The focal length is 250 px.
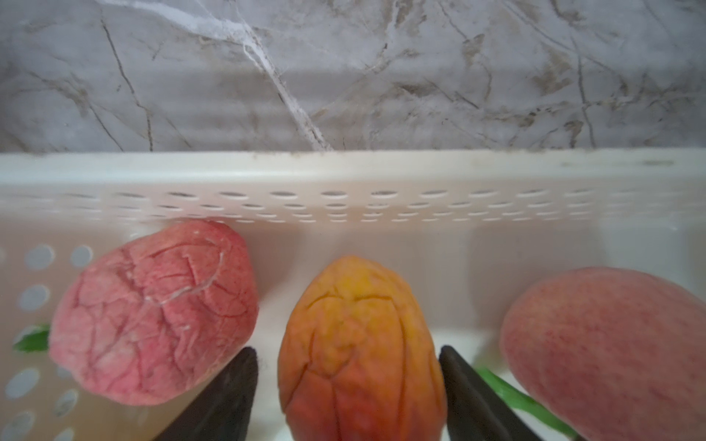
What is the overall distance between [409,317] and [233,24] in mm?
184

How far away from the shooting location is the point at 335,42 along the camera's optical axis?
152mm

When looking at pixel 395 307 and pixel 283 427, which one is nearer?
pixel 395 307

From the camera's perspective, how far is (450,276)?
134 millimetres

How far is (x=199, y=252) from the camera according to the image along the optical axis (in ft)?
0.30

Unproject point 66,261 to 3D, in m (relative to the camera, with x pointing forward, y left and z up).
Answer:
(0.108, 0.123, -0.017)

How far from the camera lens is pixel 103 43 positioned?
0.15 metres

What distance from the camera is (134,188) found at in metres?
0.07

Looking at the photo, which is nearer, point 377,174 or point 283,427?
point 377,174

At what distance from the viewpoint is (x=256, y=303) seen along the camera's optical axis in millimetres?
107

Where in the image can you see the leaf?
(507,393)

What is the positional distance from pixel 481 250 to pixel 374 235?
0.194ft

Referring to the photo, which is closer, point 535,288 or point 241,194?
point 241,194

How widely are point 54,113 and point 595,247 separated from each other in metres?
0.32

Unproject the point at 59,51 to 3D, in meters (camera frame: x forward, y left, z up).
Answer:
(0.150, 0.175, 0.095)

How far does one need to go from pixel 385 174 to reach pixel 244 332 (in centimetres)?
8.3

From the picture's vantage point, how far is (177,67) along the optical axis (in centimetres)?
14.9

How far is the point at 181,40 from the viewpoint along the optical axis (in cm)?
15.1
